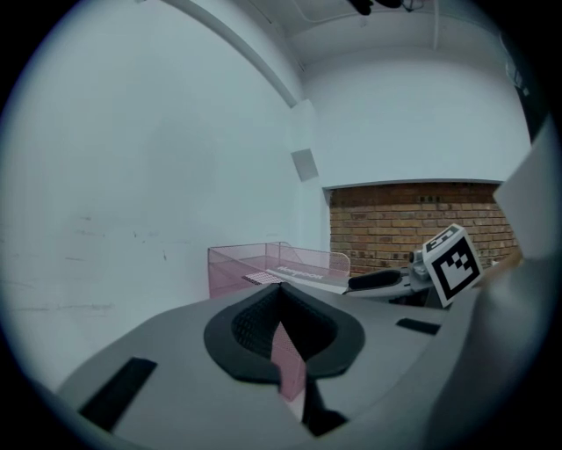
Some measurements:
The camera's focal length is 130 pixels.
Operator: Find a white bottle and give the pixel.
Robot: I can't find the white bottle in this picture.
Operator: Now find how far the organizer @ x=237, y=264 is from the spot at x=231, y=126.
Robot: 52.4 centimeters
